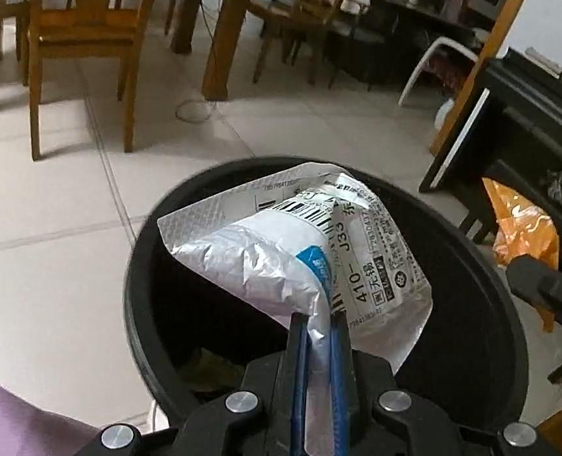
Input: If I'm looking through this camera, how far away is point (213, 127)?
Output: 184.5 centimetres
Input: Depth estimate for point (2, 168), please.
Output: 121.2 centimetres
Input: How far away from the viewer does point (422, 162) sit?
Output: 227.5 centimetres
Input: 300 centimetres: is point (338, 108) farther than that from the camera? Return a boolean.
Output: false
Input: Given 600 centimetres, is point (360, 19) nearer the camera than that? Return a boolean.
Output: true
